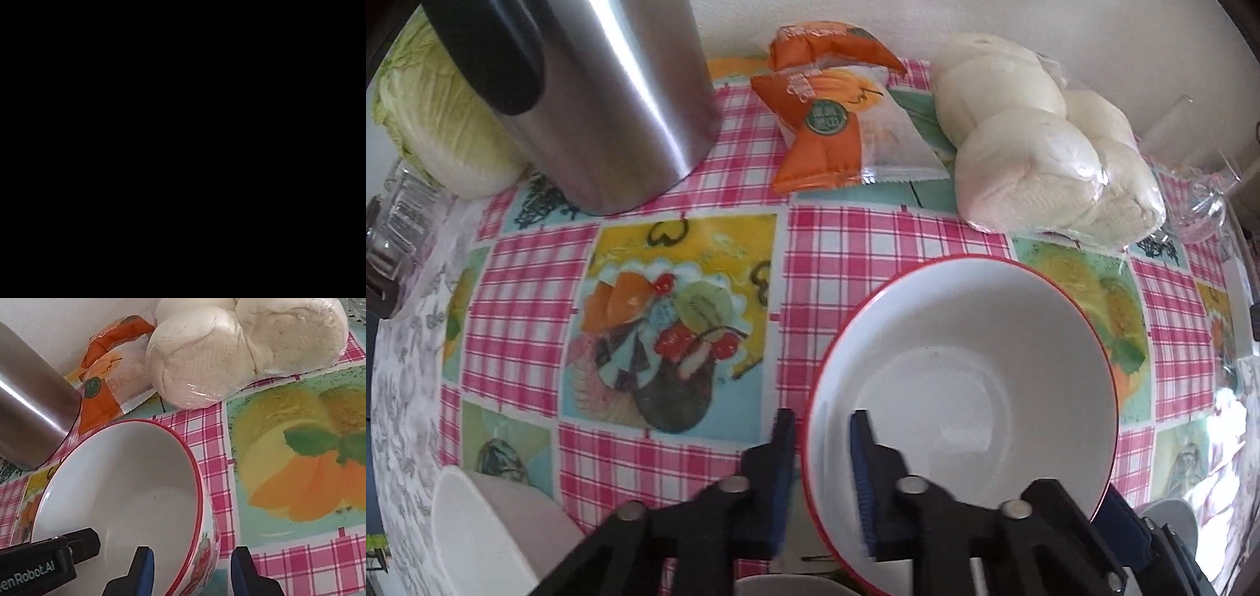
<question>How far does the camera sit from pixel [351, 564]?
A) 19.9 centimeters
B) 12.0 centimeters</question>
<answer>B</answer>
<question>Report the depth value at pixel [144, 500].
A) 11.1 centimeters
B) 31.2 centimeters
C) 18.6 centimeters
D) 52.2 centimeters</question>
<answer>C</answer>
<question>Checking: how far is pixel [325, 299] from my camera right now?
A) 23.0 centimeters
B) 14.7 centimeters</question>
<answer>B</answer>
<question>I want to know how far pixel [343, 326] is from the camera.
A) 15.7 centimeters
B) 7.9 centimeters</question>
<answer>A</answer>
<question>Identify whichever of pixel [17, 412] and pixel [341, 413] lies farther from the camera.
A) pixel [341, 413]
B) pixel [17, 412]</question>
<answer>B</answer>
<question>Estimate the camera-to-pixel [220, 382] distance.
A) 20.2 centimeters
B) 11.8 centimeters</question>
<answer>A</answer>
